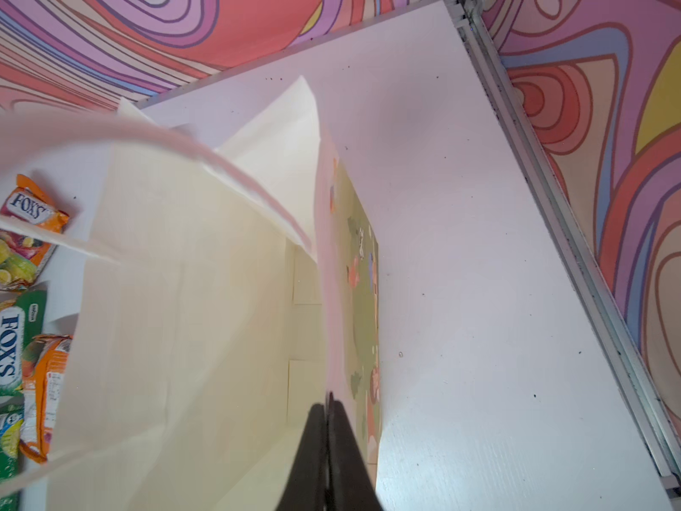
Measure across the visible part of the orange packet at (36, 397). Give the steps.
Actual size ≈ 14.7 cm
Endpoints: (25, 455), (49, 335)
Size in pixels = √((49 - 25)² + (455 - 335)²) = 122 px
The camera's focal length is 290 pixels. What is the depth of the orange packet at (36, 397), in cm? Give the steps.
Depth = focal length × actual size / size in pixels = 290 × 14.7 / 122 = 34.9 cm
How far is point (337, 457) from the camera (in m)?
0.068
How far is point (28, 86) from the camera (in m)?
0.449
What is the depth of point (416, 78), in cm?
41.8
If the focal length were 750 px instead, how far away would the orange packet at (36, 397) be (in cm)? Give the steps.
Depth = focal length × actual size / size in pixels = 750 × 14.7 / 122 = 90.4 cm
